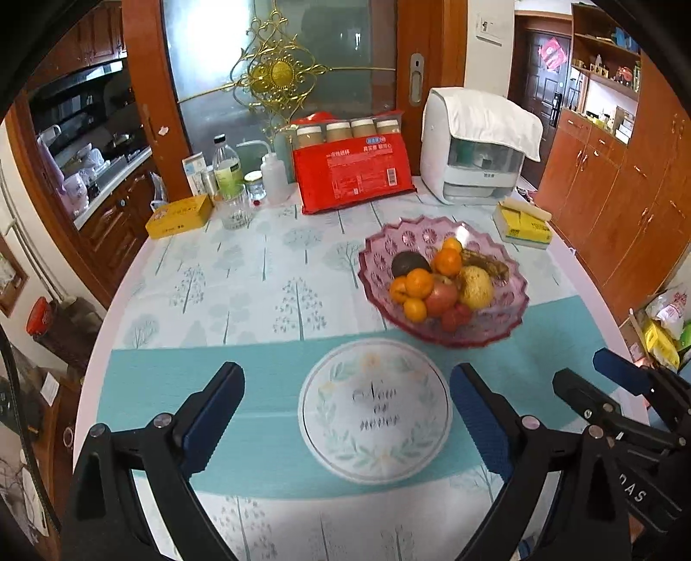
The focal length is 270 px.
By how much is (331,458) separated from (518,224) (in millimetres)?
585

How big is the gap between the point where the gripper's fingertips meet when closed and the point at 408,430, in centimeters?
23.7

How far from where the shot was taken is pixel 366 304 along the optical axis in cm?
43.3

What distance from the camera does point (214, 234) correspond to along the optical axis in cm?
58.1

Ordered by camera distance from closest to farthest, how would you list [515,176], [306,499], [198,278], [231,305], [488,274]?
[306,499] → [488,274] → [231,305] → [198,278] → [515,176]

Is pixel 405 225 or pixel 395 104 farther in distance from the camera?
pixel 395 104

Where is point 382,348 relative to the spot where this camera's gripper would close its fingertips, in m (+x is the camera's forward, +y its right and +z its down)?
(0.250, 0.057, 0.047)

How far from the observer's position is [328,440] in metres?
0.297

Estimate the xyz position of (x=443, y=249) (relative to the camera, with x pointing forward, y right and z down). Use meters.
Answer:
(0.398, 0.158, -0.069)

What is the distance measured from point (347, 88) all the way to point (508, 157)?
459 mm

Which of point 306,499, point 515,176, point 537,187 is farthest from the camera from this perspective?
point 537,187

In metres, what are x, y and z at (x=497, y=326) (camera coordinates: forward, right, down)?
(0.335, 0.221, 0.049)

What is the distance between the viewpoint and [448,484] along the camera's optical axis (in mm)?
247

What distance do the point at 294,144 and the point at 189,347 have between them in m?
0.462

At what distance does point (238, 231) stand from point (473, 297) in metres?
0.514

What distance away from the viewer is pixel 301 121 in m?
0.509

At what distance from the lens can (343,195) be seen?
57.8cm

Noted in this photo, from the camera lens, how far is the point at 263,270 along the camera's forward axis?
0.492 meters

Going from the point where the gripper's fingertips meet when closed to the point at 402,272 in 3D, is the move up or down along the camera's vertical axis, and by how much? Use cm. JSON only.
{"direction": "up", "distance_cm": 6.5}

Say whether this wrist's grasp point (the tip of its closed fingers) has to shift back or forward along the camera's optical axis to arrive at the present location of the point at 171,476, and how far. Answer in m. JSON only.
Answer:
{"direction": "back", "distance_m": 0.085}

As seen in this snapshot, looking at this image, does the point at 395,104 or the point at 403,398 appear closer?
the point at 403,398

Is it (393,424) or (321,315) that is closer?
(393,424)

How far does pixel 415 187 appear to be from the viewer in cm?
68.3

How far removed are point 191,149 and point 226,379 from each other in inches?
31.23

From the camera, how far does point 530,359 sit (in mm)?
347

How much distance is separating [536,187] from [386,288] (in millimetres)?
3038

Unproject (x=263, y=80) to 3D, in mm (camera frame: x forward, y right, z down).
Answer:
(501, -209, -549)
